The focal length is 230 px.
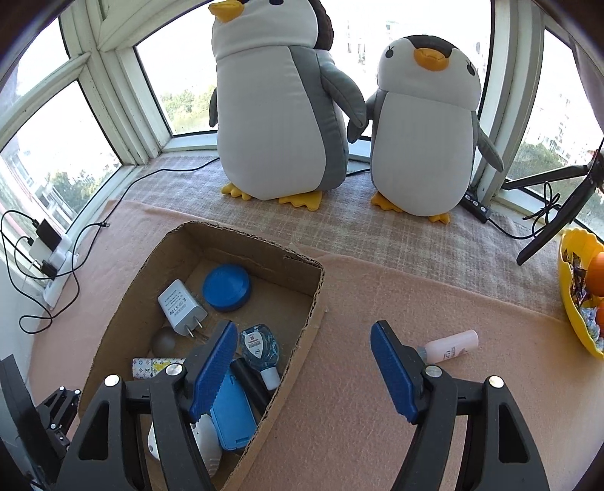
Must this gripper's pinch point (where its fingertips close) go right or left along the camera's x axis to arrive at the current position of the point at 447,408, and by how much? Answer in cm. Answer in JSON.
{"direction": "right", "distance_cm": 4.3}

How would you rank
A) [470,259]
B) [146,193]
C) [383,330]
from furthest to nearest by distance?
[146,193]
[470,259]
[383,330]

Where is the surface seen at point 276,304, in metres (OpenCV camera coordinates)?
(-0.025, 0.040, 0.219)

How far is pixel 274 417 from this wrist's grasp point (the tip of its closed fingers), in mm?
83

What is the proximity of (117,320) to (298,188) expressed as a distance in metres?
0.252

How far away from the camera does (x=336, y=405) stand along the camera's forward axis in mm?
168

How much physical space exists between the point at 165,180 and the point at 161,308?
0.304m

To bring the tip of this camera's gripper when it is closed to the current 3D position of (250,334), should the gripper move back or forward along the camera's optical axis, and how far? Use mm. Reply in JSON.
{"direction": "forward", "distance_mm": 55}

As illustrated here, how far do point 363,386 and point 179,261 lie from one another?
22.3 cm

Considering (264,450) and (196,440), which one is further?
(264,450)

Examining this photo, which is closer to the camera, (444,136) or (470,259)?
(444,136)

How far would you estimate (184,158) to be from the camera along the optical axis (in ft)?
1.398

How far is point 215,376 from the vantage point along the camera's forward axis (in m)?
0.079

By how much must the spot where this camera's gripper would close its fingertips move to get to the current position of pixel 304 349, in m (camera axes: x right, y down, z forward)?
(0.000, 0.027, 0.032)

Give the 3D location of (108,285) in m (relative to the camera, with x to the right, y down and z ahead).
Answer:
(-0.302, 0.036, 0.268)

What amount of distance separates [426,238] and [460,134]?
0.418 feet

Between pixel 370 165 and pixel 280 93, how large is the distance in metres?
0.133

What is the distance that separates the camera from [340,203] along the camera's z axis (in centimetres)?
29.0

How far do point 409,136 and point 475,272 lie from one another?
0.166 meters

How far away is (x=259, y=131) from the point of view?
0.223 m

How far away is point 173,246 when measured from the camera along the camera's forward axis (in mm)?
219

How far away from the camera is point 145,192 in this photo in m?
0.387

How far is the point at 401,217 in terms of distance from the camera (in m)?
0.267

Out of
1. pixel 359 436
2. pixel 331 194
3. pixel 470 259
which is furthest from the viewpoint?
pixel 331 194

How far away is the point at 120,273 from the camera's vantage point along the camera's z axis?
10.89 inches

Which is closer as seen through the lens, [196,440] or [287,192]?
[196,440]

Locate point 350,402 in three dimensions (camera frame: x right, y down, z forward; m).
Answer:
(0.040, 0.117, 0.168)
